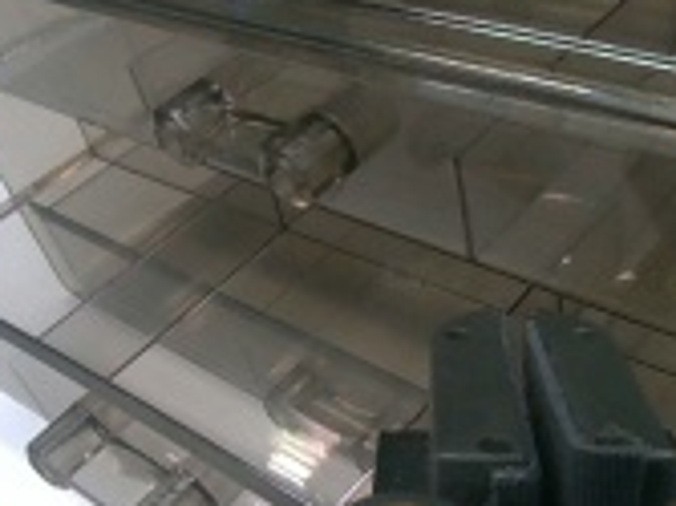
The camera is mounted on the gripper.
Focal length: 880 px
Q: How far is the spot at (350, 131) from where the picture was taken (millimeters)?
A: roughly 126 mm
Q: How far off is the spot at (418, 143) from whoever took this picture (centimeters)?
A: roughly 11.1 cm
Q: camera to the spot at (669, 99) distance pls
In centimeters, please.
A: roughly 7.5 cm
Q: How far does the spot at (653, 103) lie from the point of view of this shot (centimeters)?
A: roughly 7.6 cm
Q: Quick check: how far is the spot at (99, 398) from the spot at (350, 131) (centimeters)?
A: roughly 5.8 cm
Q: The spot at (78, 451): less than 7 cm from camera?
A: no
